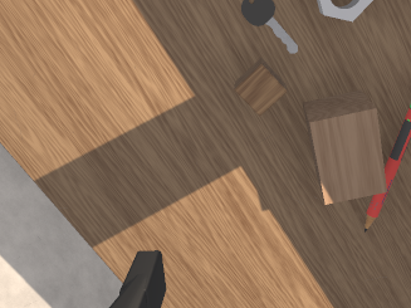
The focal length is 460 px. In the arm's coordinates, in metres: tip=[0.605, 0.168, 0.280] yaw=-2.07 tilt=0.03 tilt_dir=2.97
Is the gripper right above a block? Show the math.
Block: pixel (260, 87)
Going straight down, the gripper lands at: (274, 101)
Error right in the picture ≈ -0.010 m
Error up in the picture ≈ 0.012 m
Picture right, in the arm's axes = (cos(yaw), sin(yaw)) = (cos(-2.07), sin(-2.07)) = (-0.479, -0.878)
Picture up, in the arm's axes = (-sin(yaw), cos(yaw)) = (0.878, -0.479)
Move = error right × picture right + error up × picture up = -0.010 × (-0.479, -0.878) + 0.012 × (0.878, -0.479) = (0.015, 0.003) m
Goal = tip + move = (0.605, 0.168) + (0.015, 0.003) = (0.620, 0.171) m
Length of the move = √(0.015² + 0.003²) = 0.015 m
Lined up (within 0.02 m)? 0.015 < 0.02, so yes
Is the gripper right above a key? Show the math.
Key: pixel (264, 15)
Going straight down, the gripper lands at: (274, 101)
Error right in the picture ≈ -0.005 m
Error up in the picture ≈ 0.061 m
Picture right, in the arm's axes = (cos(yaw), sin(yaw)) = (cos(-2.07), sin(-2.07)) = (-0.479, -0.878)
Picture up, in the arm's axes = (-sin(yaw), cos(yaw)) = (0.878, -0.479)
Move = error right × picture right + error up × picture up = -0.005 × (-0.479, -0.878) + 0.061 × (0.878, -0.479) = (0.056, -0.025) m
Goal = tip + move = (0.605, 0.168) + (0.056, -0.025) = (0.661, 0.143) m
Length of the move = √(0.056² + (-0.025)²) = 0.061 m
Lined up (within 0.02 m)? 0.061 ≥ 0.02, so no
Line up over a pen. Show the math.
Pen: pixel (397, 155)
Going straight down, the gripper lands at: (274, 101)
Error right in the picture ≈ 0.105 m
Error up in the picture ≈ -0.055 m
Picture right, in the arm's axes = (cos(yaw), sin(yaw)) = (cos(-2.07), sin(-2.07)) = (-0.479, -0.878)
Picture up, in the arm's axes = (-sin(yaw), cos(yaw)) = (0.878, -0.479)
Move = error right × picture right + error up × picture up = 0.105 × (-0.479, -0.878) + (-0.055) × (0.878, -0.479) = (-0.099, -0.066) m
Goal = tip + move = (0.605, 0.168) + (-0.099, -0.066) = (0.506, 0.102) m
Length of the move = √((-0.099)² + (-0.066)²) = 0.119 m
Lined up before the move (within 0.02 m)? 0.119 ≥ 0.02, so no
